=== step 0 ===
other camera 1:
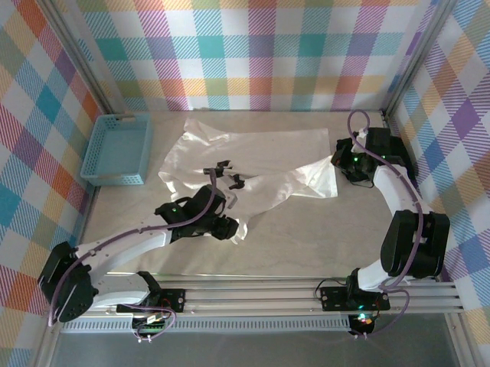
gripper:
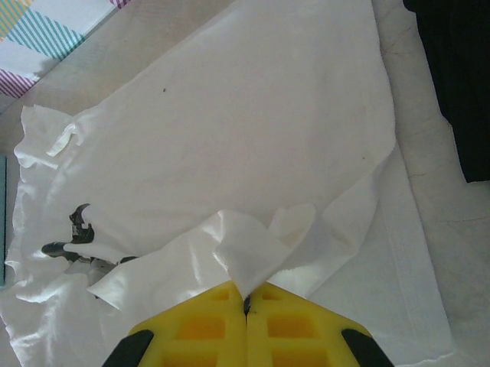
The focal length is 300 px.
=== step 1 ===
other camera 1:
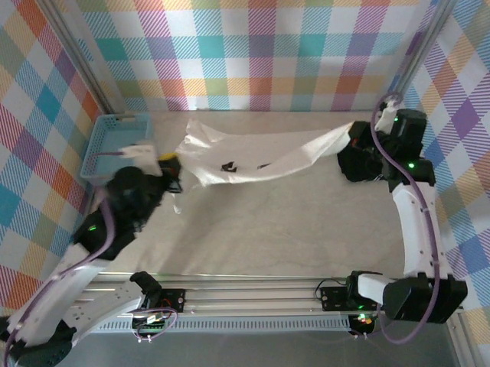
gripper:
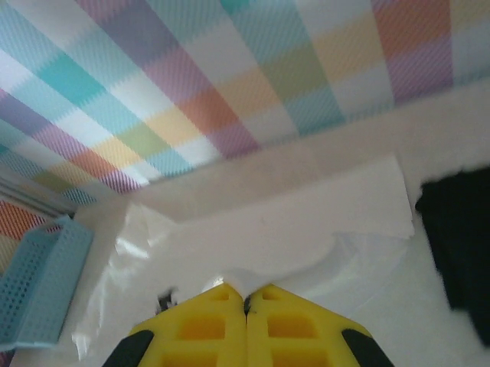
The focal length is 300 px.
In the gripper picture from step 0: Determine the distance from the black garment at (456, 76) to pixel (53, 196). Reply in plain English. About 53.8 centimeters, straight-line.
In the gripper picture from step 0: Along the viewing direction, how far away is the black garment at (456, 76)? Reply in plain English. It's 17.0 centimeters away.
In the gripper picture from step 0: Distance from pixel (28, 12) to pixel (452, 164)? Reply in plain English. Close to 54.5 centimeters.
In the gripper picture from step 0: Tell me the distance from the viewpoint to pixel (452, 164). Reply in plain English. 18.5 centimeters.
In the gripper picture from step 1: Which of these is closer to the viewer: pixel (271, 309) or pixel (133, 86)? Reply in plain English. Pixel (271, 309) is closest.
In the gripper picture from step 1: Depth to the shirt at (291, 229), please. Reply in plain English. 48.4 centimeters.
